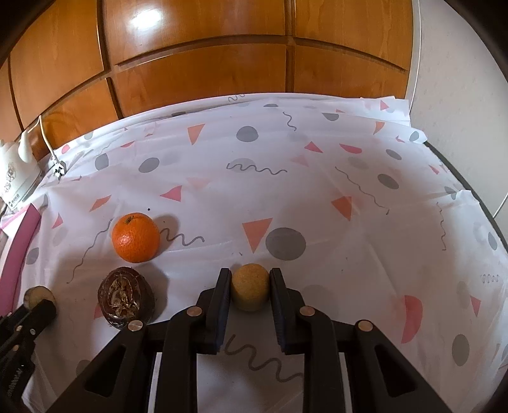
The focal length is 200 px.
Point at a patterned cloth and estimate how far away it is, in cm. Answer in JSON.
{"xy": [330, 191], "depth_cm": 18.0}
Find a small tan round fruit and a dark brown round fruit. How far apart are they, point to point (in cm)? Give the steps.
Small tan round fruit: pixel (251, 278), depth ≈ 10.6 cm
Dark brown round fruit: pixel (124, 294), depth ≈ 9.6 cm
Gap across the image ≈ 7.9 cm
Depth gap = 10.6 − 9.6 = 1.0 cm
Distance = √(gap across the image² + depth gap²) = √(7.9² + 1.0²) = 8.0 cm
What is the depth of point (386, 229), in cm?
14.5
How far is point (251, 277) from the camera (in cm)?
10.7
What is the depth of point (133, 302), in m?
0.10
